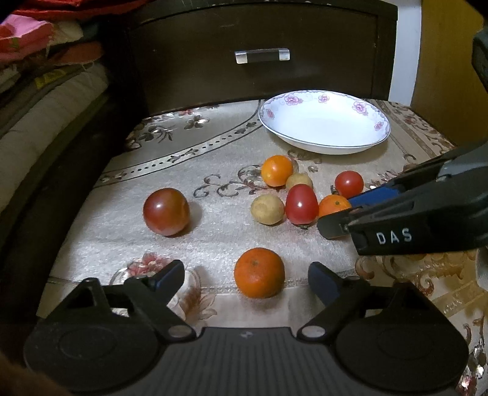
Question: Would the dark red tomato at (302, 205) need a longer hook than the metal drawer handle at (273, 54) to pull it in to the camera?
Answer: no

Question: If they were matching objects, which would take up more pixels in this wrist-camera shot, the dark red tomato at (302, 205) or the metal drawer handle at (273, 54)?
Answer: the dark red tomato

